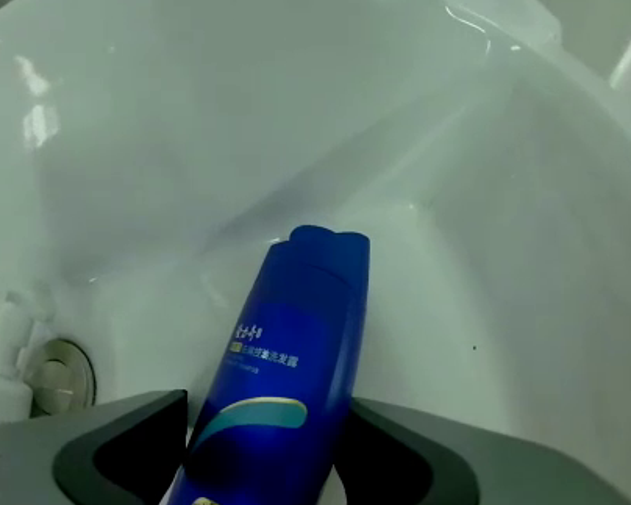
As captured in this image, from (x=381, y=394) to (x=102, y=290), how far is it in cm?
16.2

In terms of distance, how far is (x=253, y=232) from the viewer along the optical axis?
0.390ft

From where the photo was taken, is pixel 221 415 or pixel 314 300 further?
pixel 314 300

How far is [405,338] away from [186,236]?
0.125 meters

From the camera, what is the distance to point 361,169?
118 mm

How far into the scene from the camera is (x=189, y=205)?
97mm

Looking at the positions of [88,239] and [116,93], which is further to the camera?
[88,239]

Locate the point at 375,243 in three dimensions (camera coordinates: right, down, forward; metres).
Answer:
(0.035, -0.006, 0.138)

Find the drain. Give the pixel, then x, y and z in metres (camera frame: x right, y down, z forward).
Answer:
[55, 366], at (-0.143, 0.061, 0.072)

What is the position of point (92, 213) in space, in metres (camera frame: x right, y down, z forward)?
(-0.098, -0.021, 0.077)

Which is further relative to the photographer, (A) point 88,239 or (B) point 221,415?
(A) point 88,239

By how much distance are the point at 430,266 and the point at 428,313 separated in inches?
1.12

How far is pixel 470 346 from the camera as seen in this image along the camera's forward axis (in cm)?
12.1

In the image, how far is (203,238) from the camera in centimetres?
11.0

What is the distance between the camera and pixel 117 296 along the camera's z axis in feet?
0.323

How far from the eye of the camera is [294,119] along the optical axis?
0.089 meters

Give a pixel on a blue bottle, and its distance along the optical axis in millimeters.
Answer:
(263, 469), 47 millimeters

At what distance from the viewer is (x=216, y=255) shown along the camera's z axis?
0.114m

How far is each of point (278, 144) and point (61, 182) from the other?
94mm
